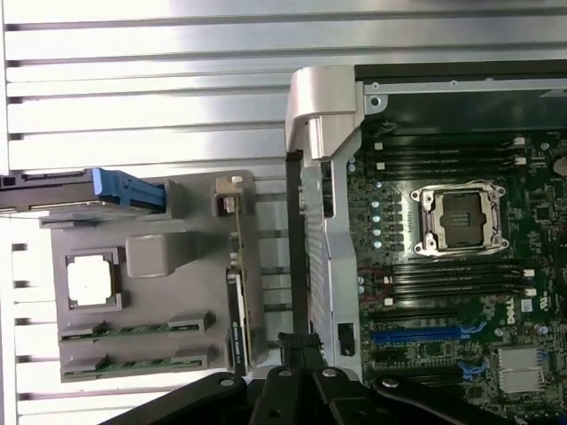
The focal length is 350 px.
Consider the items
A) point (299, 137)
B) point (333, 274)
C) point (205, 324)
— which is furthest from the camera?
point (205, 324)

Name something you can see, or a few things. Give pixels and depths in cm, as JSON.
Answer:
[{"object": "ram", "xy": [134, 330], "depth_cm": 35.5}]

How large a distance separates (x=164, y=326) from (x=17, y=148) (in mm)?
250

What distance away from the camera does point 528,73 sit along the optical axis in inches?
8.61

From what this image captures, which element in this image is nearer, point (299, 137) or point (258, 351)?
point (299, 137)

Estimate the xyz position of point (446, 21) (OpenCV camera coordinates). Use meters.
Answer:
(0.184, -0.220, 0.388)

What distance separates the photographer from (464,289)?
0.36 meters

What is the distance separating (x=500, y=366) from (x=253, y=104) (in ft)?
1.25

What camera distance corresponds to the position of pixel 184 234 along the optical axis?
314mm

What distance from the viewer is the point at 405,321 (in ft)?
1.19

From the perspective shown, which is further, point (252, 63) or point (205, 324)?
point (252, 63)

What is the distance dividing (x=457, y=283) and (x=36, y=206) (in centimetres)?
37.8

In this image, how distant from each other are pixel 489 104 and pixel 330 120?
0.13 meters

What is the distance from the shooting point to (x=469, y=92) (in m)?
0.22

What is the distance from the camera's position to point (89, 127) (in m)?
0.38

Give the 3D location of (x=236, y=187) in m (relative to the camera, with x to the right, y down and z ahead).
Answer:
(-0.034, -0.022, 0.257)

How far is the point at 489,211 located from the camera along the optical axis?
363 mm

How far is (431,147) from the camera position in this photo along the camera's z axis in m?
0.37
